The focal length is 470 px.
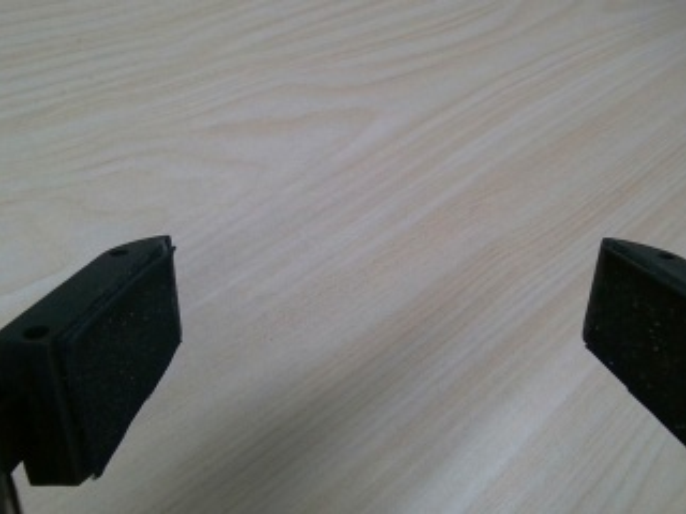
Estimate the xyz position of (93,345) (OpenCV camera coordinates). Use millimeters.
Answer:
(-36, 13, 68)

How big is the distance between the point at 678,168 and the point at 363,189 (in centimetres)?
17.3

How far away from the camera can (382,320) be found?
15.2 centimetres

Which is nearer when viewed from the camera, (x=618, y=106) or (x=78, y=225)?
(x=78, y=225)

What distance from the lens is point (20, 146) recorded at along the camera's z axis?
5.91 inches

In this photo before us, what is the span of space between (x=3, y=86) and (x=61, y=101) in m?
0.02

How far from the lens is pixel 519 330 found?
163 millimetres

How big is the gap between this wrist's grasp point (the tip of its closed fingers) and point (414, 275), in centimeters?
5.3

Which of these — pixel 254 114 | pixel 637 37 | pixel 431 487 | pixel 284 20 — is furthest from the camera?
pixel 637 37

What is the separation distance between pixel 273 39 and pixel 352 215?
0.09m

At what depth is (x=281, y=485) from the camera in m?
0.12

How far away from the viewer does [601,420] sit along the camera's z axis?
154mm

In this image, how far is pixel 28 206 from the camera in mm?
142

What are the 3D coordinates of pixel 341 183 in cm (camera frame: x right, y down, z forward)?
(0.0, -2.8, 17.5)

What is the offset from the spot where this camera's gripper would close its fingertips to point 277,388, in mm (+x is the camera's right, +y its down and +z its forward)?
(-31, 32, 22)

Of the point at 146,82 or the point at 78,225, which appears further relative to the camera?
the point at 146,82

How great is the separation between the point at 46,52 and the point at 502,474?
21.3 cm

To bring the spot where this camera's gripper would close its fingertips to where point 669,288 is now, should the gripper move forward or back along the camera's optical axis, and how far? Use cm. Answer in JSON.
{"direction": "back", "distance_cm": 3.8}

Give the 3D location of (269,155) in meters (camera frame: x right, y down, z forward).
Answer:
(-0.027, -0.038, 0.173)

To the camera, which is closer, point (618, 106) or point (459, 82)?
point (459, 82)

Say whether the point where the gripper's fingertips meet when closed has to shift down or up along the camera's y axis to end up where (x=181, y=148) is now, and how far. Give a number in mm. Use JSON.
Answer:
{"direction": "up", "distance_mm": 45}

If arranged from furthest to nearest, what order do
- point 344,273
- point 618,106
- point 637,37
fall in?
point 637,37 > point 618,106 > point 344,273

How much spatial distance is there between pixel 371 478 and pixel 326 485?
0.01 meters

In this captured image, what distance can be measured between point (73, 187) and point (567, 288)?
0.584ft

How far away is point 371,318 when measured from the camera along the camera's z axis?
15.2 centimetres

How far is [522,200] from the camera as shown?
0.19 m

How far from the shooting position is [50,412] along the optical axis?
0.06 meters
